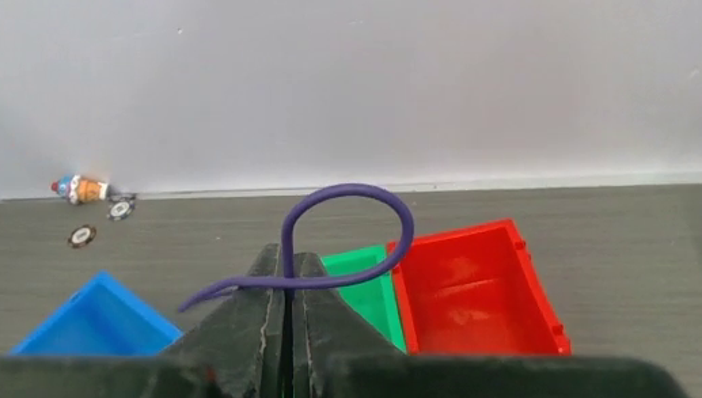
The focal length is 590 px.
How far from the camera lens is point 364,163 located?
730mm

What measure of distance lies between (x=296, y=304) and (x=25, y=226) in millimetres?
851

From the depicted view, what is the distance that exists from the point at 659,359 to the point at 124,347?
1.682 ft

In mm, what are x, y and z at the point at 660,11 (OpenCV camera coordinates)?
(275, -168, 546)

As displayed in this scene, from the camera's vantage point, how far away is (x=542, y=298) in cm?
49.8

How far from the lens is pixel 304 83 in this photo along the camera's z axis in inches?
25.80

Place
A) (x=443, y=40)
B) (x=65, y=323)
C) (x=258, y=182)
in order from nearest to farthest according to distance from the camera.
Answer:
(x=65, y=323) < (x=443, y=40) < (x=258, y=182)

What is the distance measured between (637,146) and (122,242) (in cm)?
62.7

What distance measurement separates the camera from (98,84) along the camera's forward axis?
700 mm

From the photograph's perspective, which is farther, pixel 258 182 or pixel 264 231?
pixel 258 182

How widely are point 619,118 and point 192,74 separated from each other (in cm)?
46.9

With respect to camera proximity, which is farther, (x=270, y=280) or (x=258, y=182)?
(x=258, y=182)

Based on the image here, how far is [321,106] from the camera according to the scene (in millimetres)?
675

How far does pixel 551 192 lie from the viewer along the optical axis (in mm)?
677

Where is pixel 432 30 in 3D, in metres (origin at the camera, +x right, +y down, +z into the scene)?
(0.079, -0.167, 0.589)

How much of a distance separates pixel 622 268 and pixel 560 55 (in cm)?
21.6

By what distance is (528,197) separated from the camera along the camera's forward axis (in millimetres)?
677

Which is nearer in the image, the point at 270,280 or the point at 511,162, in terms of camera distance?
the point at 270,280

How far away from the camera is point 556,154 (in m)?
0.677

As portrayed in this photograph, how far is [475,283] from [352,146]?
224 mm

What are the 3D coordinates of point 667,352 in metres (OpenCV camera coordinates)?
(0.270, 0.132, 0.526)

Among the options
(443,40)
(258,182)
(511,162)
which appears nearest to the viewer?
(443,40)

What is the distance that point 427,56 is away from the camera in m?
0.610
